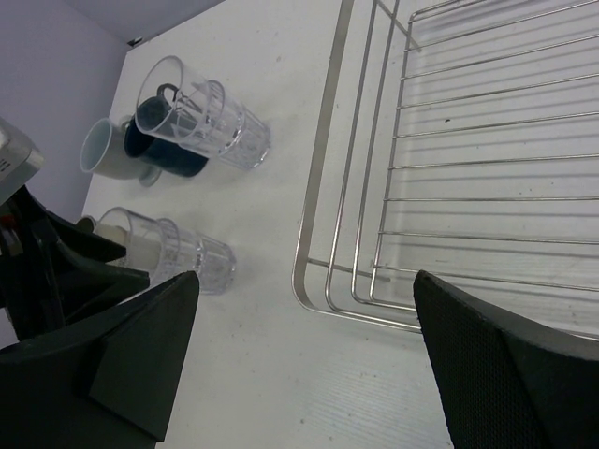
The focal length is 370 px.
[request] How far must the arm move sideways so the gripper is aligned with the navy mug @ <156, 152> in meters?
[reply] Left: 0.191 m
[request] How far the fingers are from the cup @ <185, 109> in meters?
[reply] 0.281 m
[request] Horizontal alignment with the rack @ <459, 175> requires moving which way, left or right?
[reply] Right
[request] How far is the navy mug @ <156, 152> in front of your fingers, counting only the gripper's forward direction in meters?
[reply] 0.295 m
